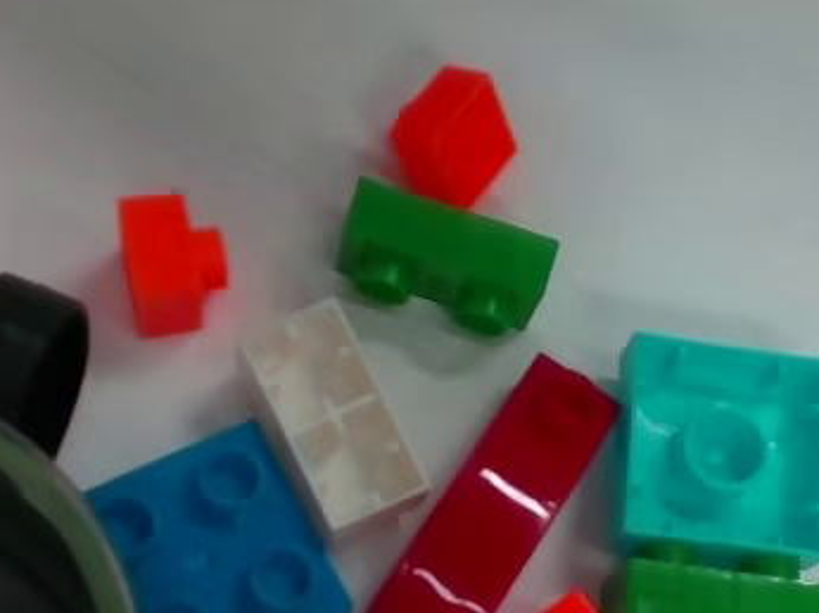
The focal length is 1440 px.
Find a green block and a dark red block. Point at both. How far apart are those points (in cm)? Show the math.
Green block: pixel (409, 245), depth: about 21.1 cm
Dark red block: pixel (509, 490), depth: about 20.7 cm
Difference in the image plane: about 3.9 cm
Depth difference = 21.1 - 20.7 = 0.4 cm
Distance = sqrt(difference in the image plane^2 + depth difference^2) = sqrt(3.9^2 + 0.4^2) = 3.9 cm
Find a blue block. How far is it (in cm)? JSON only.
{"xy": [207, 526], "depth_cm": 19.7}
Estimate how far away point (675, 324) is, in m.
0.231
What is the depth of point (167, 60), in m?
0.229
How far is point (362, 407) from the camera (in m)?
0.205
